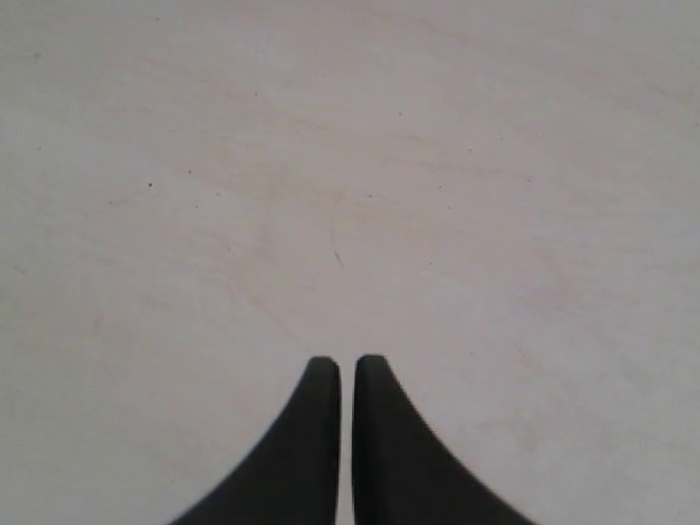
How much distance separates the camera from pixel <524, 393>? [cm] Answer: 26.2
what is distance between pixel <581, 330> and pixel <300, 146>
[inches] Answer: 5.9
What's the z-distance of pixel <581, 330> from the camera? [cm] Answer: 25.7
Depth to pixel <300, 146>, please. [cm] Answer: 27.6
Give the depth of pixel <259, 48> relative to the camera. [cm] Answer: 27.7
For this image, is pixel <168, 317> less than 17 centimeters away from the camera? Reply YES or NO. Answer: NO
